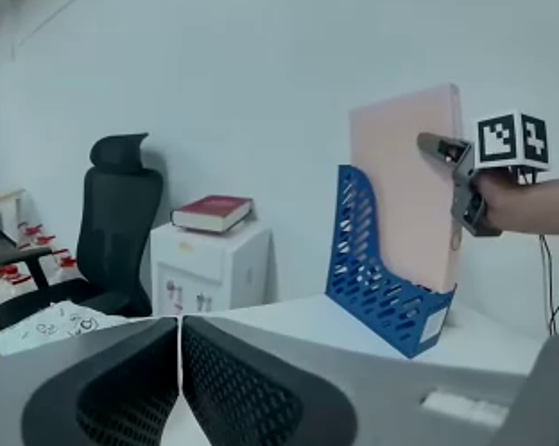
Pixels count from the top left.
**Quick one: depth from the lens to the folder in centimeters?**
49 cm

